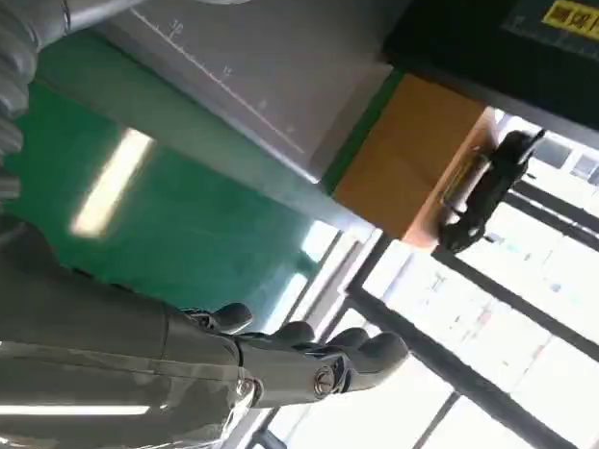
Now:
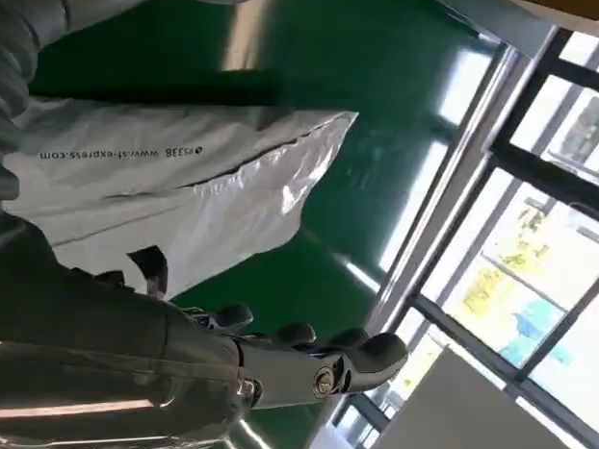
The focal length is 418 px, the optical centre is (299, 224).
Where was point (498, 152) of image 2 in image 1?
[352, 294]
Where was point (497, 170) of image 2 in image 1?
[351, 309]
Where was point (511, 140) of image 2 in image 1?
[363, 286]
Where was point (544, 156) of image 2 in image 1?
[389, 304]
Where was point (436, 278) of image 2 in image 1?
[286, 414]
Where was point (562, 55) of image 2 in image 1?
hidden
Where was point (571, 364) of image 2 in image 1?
out of view
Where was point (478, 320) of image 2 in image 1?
out of view
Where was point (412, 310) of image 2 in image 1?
[258, 448]
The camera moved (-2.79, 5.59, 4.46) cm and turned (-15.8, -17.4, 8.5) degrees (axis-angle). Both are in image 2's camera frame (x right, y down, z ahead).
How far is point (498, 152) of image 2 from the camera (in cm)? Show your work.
In image 1: (352, 294)
Lens distortion: small
Without the rotation = (352, 294) rotated by (15.8, 17.4, -8.5) degrees = (492, 159)
Disparity in y = 159 - 152 = 7 px, too small to triangulate
Depth by eye: about 293.7 cm
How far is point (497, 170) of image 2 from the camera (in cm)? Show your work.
In image 1: (351, 309)
Lens distortion: small
Without the rotation = (351, 309) rotated by (15.8, 17.4, -8.5) degrees = (492, 175)
Disparity in x = 492 - 497 = -5 px, too small to triangulate
Depth by eye: about 298.2 cm
